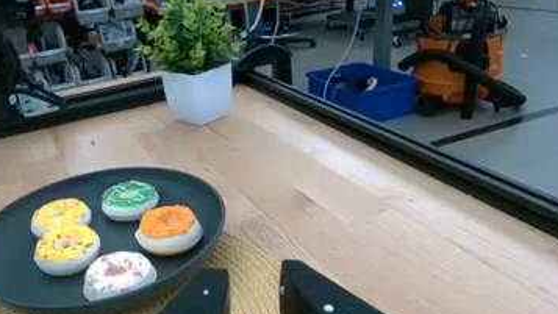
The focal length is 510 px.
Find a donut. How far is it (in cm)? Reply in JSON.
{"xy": [121, 271], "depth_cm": 34.0}
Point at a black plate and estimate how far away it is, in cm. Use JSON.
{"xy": [3, 271], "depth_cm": 37.2}
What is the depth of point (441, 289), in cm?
32.3
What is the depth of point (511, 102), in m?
2.610
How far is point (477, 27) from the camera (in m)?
2.451
